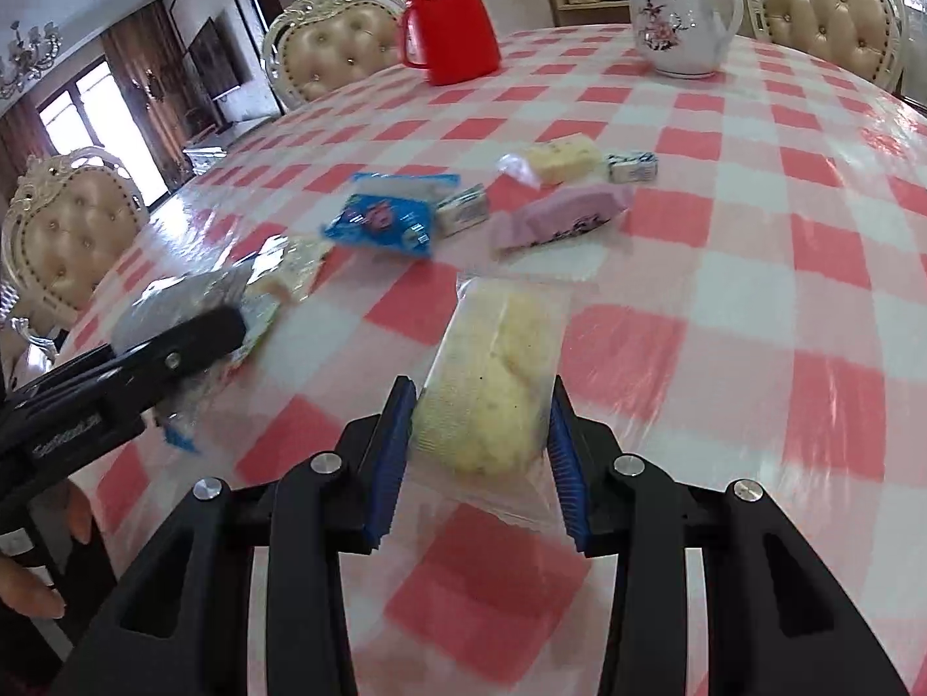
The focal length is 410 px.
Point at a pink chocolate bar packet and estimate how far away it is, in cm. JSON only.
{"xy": [573, 211], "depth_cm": 22.7}
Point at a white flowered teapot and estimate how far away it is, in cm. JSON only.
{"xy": [682, 33], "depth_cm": 36.1}
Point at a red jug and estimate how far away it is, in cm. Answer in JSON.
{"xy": [445, 13], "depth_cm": 50.8}
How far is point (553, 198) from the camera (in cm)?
23.4
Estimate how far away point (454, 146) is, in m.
0.38
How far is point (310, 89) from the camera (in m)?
1.12
